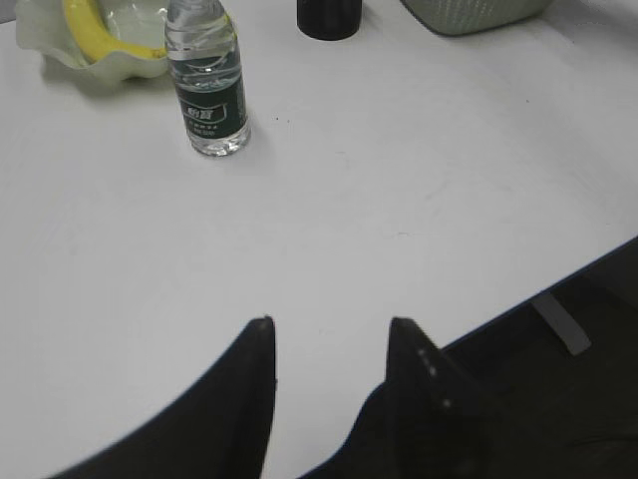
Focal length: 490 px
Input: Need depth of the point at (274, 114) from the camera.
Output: Estimated at 500 mm.
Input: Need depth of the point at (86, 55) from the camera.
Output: Estimated at 512 mm.
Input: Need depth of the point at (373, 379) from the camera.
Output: Estimated at 343 mm.
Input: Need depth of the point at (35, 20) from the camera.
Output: Estimated at 501 mm.
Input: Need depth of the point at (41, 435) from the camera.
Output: Estimated at 315 mm.
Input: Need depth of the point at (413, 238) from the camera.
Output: Estimated at 415 mm.
